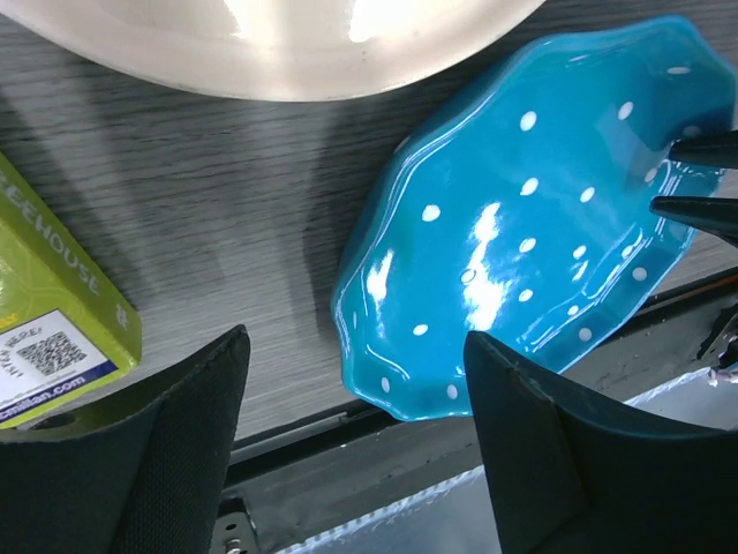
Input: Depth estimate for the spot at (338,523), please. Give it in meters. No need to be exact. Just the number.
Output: 0.33
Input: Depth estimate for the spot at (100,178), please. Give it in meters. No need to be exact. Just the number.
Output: 0.12
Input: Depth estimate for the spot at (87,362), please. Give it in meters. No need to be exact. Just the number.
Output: 0.13
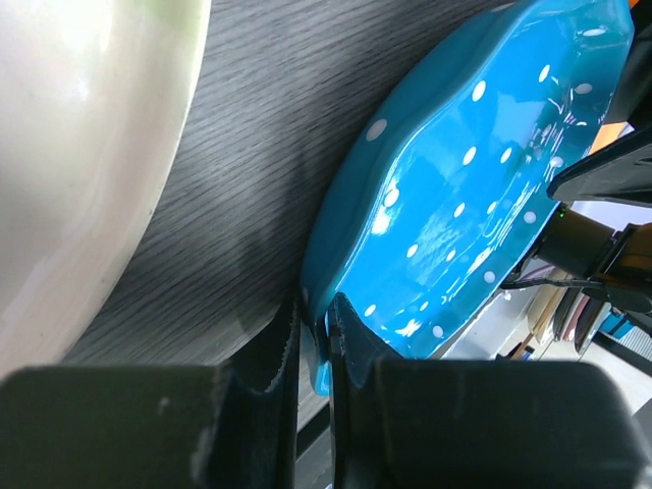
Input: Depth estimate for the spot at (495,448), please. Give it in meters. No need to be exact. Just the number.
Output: 0.03
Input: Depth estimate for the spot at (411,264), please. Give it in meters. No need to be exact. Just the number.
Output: 0.19
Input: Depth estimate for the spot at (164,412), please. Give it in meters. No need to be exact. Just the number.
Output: 0.03
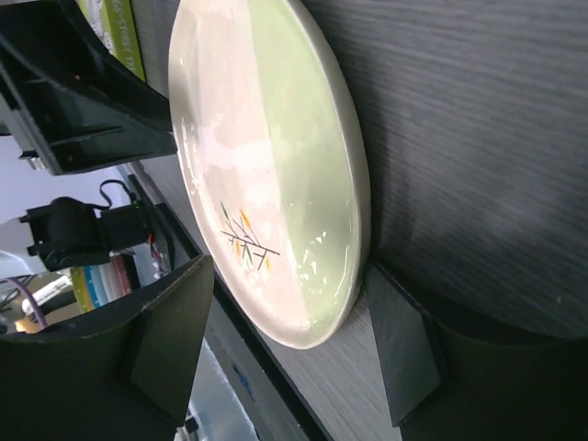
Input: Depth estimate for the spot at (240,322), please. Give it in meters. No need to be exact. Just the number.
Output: 0.34
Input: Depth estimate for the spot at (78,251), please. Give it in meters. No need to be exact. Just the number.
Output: 0.46
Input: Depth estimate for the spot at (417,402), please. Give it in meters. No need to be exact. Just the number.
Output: 0.09
